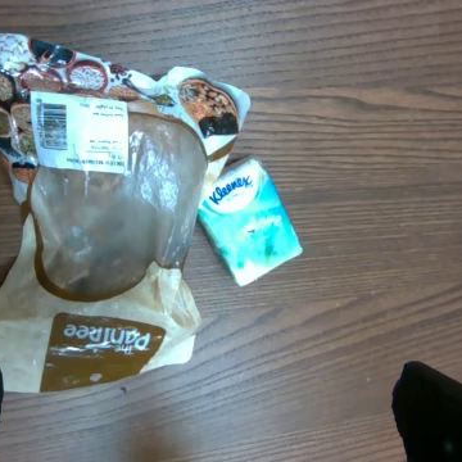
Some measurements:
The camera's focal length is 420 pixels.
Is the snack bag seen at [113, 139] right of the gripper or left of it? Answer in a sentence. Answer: Measured against the claw, the snack bag seen at [113, 139] lies left.
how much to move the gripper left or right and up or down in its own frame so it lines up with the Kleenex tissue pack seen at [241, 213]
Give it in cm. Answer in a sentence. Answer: To line the gripper up with the Kleenex tissue pack seen at [241, 213] in its own frame, it should move 3.1 cm right and 3.7 cm down.
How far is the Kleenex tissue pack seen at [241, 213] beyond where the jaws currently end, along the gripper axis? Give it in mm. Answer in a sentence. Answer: In the gripper's forward direction, the gap from the tips to the Kleenex tissue pack seen at [241, 213] measures 180 mm.
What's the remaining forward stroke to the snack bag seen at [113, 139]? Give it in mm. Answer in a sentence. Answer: To be level with the snack bag seen at [113, 139], the gripper must still advance 149 mm.
